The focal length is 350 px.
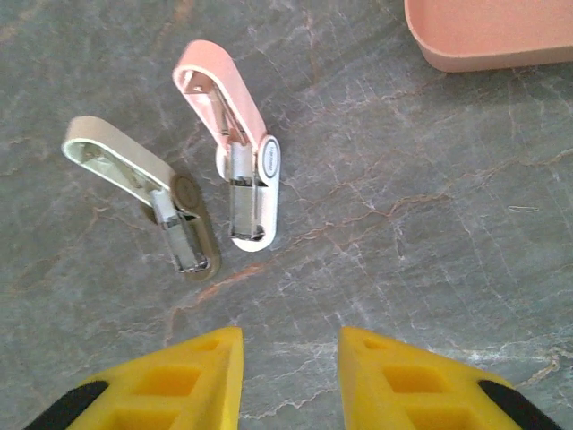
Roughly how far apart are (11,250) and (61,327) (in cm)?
8.0

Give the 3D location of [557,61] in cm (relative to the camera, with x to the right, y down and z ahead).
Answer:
(11.2, -6.3, 14.5)

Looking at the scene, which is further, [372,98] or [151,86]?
[151,86]

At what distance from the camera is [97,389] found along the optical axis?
6.1 centimetres

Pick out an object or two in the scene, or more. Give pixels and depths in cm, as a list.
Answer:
- beige stapler (152,193): 20.6 cm
- salmon-pink tray (488,40): 16.0 cm
- pink-lidded stapler (239,157): 18.8 cm

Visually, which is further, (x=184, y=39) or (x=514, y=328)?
(x=184, y=39)

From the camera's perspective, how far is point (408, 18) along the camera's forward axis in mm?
132

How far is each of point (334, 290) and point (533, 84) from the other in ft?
0.454

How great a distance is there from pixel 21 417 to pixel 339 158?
35.2 cm

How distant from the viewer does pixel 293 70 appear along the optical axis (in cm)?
19.5

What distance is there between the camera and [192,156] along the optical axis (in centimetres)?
22.2

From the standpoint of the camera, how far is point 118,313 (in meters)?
0.255

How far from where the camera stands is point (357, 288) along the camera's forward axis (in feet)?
0.630

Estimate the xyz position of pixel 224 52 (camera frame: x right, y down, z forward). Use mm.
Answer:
(-27, -66, 144)

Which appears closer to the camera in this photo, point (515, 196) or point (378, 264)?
point (515, 196)

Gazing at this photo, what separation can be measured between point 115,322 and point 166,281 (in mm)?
59

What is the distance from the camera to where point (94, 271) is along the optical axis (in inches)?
10.23

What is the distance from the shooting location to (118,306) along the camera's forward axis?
0.254 metres
